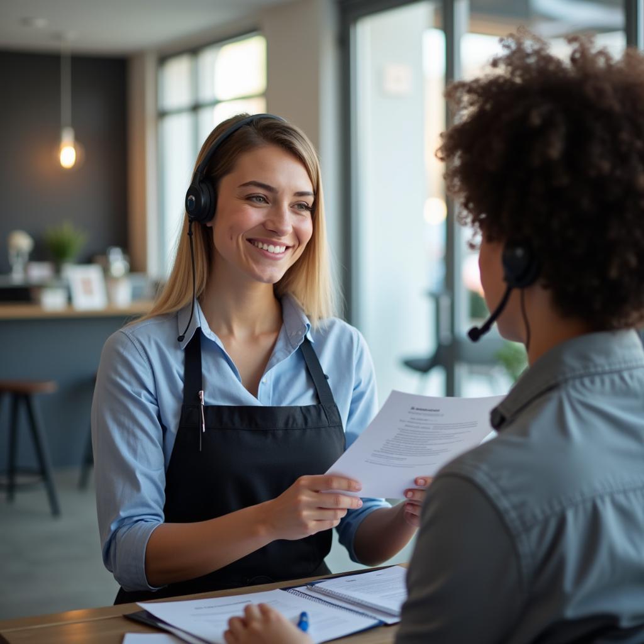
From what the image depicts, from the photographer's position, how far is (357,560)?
71.5 inches

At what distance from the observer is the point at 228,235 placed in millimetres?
1810

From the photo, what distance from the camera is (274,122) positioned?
73.7 inches

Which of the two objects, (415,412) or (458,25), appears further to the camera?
(458,25)

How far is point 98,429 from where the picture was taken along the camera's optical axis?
5.39ft

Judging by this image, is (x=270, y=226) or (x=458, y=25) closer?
(x=270, y=226)

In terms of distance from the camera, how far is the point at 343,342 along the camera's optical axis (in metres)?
1.92

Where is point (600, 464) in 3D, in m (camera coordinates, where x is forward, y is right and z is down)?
(0.85, 0.27, 0.14)

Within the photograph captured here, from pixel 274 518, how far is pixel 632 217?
80cm

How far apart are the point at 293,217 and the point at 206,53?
22.1ft

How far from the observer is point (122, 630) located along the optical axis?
4.10 ft

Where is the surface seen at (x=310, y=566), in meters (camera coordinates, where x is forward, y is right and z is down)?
(1.71, -0.02, 0.47)

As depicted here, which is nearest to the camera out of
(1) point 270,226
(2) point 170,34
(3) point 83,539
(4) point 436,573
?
(4) point 436,573

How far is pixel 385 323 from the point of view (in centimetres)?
606

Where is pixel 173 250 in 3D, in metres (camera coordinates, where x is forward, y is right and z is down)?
(2.08, -0.35, -0.17)

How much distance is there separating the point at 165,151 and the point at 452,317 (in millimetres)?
4601

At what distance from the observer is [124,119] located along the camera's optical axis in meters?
9.23

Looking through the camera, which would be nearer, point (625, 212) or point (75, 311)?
point (625, 212)

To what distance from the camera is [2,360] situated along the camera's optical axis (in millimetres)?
5457

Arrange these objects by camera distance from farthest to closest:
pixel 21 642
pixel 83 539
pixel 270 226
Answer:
pixel 83 539
pixel 270 226
pixel 21 642

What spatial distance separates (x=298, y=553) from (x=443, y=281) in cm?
369

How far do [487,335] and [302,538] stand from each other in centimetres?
367

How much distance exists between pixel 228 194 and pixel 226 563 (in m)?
0.74
